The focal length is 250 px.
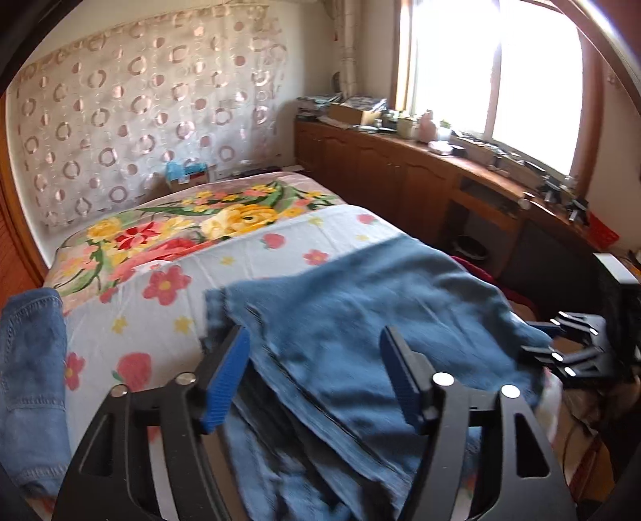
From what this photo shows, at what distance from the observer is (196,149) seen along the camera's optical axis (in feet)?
5.23

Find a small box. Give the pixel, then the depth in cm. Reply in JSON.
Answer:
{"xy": [186, 180], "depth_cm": 151.6}

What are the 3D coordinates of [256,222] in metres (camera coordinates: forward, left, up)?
(0.946, 0.229, 0.181)

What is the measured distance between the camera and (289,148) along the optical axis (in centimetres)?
200.0

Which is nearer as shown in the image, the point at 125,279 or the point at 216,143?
the point at 125,279

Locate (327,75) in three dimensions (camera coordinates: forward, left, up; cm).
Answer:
(174.2, -12.1, 174.3)

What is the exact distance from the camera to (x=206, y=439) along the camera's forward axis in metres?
0.15

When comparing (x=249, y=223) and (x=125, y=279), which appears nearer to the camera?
(x=125, y=279)

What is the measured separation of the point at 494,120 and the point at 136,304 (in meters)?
1.86

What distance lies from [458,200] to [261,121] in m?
1.57

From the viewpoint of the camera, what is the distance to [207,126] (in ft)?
5.04

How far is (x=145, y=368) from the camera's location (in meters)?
0.19

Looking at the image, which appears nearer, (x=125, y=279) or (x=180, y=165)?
(x=125, y=279)

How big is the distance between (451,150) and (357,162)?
0.64m

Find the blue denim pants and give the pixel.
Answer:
(361,320)

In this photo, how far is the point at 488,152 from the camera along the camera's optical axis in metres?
1.07

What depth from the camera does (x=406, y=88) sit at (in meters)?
1.41

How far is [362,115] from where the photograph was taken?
1.44 metres

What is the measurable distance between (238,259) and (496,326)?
0.33 m
